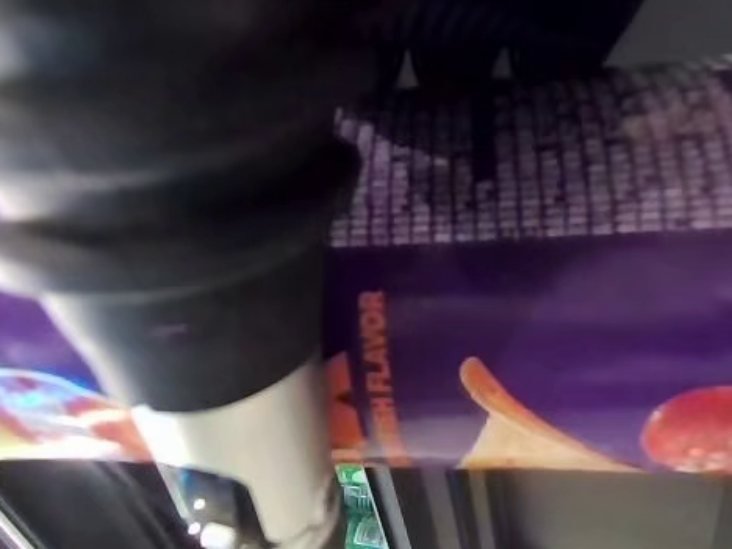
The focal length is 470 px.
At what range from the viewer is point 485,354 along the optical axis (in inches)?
2.87

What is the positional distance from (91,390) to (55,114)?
0.058 meters

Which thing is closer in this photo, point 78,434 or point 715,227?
point 715,227

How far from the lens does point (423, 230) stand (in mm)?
72

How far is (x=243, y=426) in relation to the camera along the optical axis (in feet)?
0.218

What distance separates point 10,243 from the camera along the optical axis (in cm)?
5.1

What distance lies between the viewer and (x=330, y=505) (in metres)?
0.082

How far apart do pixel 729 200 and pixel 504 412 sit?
4.5 cm

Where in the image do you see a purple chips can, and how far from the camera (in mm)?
(617,279), 67 mm

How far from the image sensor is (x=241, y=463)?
0.230ft

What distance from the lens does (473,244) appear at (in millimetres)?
71

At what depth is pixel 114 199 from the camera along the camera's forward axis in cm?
4.8

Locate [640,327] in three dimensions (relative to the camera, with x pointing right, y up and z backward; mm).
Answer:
(40, -8, -68)

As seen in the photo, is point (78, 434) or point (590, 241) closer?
point (590, 241)

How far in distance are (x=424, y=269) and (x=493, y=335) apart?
14mm

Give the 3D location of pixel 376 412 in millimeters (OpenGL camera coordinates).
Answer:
(2, -23, -80)

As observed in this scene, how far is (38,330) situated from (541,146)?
0.291ft
